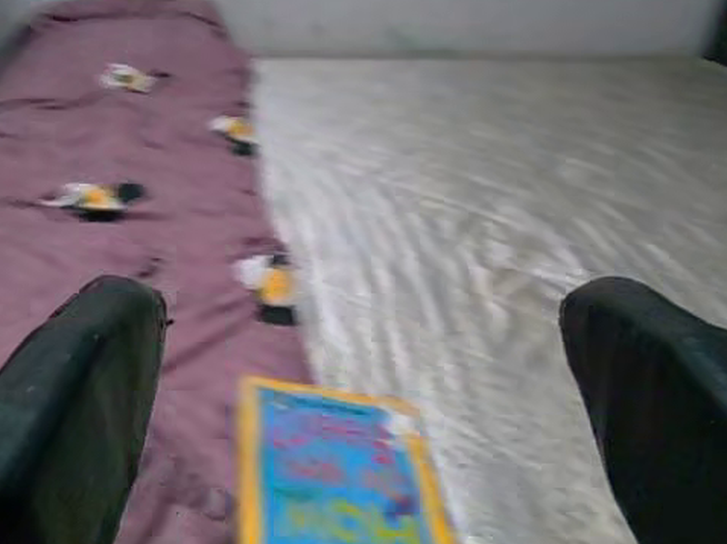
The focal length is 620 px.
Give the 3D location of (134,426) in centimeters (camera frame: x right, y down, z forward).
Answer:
(-3.3, 2.2, 8.7)

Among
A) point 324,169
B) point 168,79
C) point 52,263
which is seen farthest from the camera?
point 168,79

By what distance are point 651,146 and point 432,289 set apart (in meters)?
0.657

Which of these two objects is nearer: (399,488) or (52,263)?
(399,488)

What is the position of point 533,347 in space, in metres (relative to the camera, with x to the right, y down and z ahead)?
(0.172, 0.077, 0.648)

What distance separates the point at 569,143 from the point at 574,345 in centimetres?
109.7

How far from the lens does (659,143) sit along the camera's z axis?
1.162 metres

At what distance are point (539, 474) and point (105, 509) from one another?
0.493 m

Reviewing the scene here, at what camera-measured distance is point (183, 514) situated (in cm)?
41.0

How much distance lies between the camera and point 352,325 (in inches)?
25.82

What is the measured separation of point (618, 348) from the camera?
0.290ft

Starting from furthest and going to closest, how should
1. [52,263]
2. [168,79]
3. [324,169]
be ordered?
[168,79]
[324,169]
[52,263]

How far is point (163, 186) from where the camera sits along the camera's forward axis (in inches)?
33.30

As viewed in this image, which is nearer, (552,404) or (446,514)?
(446,514)

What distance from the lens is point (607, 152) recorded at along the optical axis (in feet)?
3.613

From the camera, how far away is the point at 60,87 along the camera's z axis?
1062 millimetres

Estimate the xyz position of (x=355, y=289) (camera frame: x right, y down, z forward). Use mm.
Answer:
(-10, 20, 710)

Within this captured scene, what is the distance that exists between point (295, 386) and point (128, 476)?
0.450 m

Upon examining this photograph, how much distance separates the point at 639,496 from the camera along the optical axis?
0.084 m

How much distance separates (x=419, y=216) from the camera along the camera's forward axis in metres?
0.861

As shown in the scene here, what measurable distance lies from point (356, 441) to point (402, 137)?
70.2 cm

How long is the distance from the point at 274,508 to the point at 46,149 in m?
0.726

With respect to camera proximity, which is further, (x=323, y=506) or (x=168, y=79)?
(x=168, y=79)
